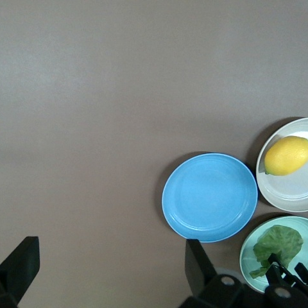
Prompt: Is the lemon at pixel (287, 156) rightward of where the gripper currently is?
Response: yes

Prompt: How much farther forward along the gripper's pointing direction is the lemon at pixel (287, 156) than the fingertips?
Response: 0.290 m

